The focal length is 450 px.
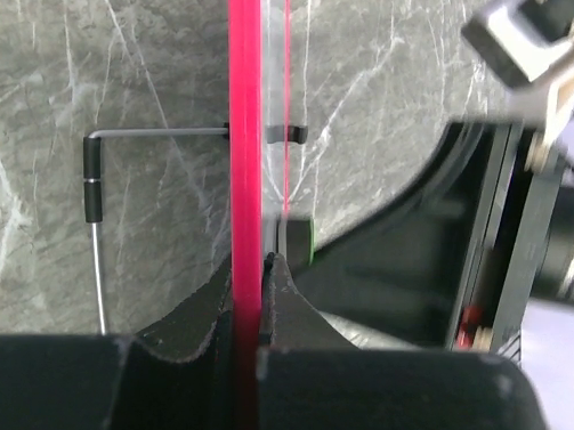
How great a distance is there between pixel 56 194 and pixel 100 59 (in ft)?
0.298

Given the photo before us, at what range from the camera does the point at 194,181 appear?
0.340 meters

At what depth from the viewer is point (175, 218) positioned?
334 millimetres

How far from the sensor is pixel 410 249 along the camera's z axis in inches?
7.73

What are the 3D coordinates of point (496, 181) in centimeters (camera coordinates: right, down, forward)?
(8.1, -1.3, 17.4)

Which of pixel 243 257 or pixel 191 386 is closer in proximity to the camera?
pixel 191 386

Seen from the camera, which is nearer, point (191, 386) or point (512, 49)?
point (191, 386)

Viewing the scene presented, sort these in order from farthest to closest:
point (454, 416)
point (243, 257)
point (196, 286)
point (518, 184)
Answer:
point (196, 286) > point (518, 184) > point (243, 257) > point (454, 416)

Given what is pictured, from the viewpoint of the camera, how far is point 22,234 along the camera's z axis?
26.8 centimetres

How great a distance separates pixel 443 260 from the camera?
7.61 inches

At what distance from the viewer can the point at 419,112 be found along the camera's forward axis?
1.679ft

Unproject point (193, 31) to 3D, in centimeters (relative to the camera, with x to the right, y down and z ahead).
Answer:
(-6.8, -13.3, 31.8)

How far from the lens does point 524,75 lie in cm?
19.2

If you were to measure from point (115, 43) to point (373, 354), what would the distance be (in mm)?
302

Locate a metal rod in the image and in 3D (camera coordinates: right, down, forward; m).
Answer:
(91, 176), at (-0.127, -0.025, 0.286)

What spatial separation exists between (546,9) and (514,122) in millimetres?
51

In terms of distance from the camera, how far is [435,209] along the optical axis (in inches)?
7.41

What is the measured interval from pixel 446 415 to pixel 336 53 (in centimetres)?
41.6
